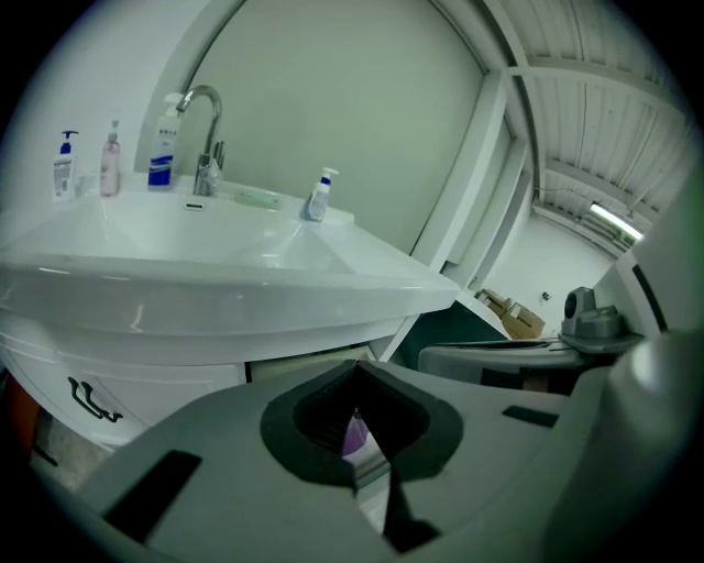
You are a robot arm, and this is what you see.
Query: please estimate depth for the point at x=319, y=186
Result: about 17.4 inches
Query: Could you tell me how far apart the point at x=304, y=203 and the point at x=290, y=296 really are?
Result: about 18.3 inches
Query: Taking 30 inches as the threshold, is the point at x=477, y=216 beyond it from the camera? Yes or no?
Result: yes
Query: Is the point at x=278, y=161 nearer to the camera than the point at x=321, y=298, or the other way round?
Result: the point at x=321, y=298
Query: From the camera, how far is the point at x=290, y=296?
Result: about 4.4 inches
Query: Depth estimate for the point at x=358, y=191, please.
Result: about 31.7 inches
